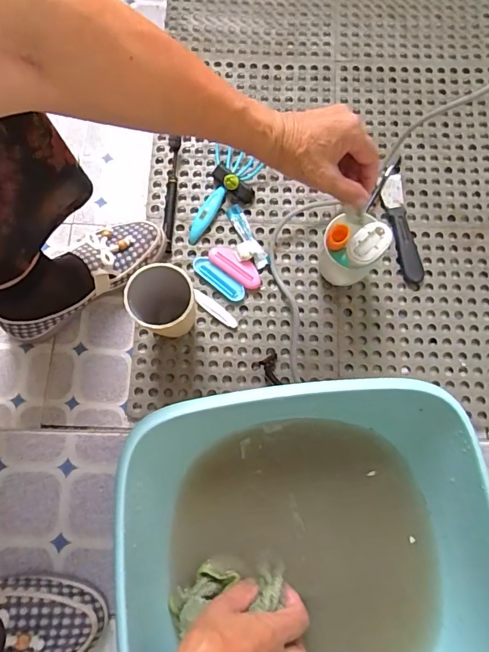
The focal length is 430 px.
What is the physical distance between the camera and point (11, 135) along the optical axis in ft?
1.237

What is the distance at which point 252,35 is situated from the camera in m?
0.727

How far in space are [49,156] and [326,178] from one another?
10.46 inches

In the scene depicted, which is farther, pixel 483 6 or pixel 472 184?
pixel 483 6

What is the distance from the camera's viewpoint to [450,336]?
61.6cm

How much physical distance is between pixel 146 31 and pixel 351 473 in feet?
1.396

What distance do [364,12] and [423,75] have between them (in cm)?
15.9

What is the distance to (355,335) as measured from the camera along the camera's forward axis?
0.612m

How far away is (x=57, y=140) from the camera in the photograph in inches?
16.38

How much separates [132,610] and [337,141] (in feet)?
1.570

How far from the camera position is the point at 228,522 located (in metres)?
0.450

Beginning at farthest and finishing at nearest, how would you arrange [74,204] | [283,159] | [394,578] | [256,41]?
[256,41] → [74,204] → [394,578] → [283,159]

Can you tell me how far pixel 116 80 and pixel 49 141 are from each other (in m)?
0.174

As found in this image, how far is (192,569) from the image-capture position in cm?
42.8

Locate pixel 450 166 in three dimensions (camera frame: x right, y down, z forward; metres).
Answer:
(0.323, -0.249, 0.676)

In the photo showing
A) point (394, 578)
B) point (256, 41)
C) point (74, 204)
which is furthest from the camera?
point (256, 41)

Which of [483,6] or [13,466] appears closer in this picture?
[13,466]

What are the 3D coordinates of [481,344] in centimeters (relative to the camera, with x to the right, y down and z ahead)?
(33.6, 2.7, 61.2)

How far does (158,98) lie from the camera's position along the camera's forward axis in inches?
11.56

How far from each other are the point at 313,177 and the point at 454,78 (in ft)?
1.593

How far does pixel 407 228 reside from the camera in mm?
638

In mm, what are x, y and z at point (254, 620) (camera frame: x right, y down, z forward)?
(9, 253, 372)

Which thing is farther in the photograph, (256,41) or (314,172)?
(256,41)
